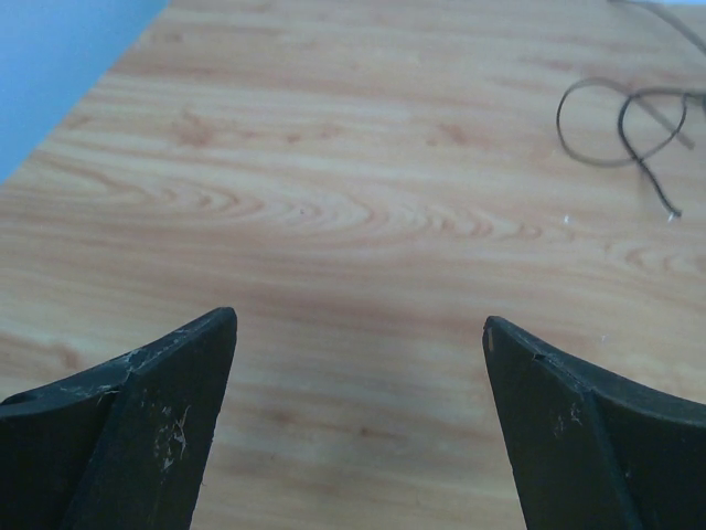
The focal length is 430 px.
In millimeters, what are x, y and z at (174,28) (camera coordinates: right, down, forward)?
(-171, -222, 393)

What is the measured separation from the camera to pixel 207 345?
0.408ft

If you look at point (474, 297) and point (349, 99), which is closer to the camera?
point (474, 297)

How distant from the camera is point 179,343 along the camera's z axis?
0.362 feet

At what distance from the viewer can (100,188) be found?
0.277m

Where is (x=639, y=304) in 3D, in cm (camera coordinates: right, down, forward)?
(14.8, 1.9, 22.6)

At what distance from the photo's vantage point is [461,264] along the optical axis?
24.1 cm

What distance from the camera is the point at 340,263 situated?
242 mm

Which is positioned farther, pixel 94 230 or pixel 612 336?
pixel 94 230

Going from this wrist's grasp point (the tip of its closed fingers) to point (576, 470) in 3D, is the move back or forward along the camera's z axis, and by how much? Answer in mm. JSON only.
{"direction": "back", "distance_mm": 64}

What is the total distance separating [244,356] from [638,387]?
0.169 m

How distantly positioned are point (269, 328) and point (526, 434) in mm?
142

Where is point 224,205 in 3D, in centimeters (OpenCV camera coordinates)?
(-8.4, -3.9, 26.7)

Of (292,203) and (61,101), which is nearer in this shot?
(292,203)

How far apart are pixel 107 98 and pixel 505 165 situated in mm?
304

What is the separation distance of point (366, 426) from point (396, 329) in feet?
0.166

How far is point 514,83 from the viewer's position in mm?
340

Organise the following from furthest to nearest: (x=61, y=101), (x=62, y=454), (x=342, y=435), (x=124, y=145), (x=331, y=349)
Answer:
(x=61, y=101)
(x=124, y=145)
(x=331, y=349)
(x=342, y=435)
(x=62, y=454)

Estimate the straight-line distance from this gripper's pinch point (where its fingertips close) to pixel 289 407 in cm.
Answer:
7.2

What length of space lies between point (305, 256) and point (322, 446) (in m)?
0.103

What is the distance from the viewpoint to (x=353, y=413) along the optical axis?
19.5 cm

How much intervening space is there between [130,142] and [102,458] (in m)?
0.283

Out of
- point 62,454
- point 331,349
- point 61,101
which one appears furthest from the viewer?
point 61,101

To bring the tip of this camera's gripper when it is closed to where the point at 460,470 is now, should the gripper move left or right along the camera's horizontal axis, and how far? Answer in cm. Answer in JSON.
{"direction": "right", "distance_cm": 4.3}

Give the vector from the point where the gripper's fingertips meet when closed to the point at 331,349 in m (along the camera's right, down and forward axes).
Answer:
(-0.013, 0.021, 0.064)

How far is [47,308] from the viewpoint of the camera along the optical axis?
0.745 ft

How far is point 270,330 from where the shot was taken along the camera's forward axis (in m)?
0.219
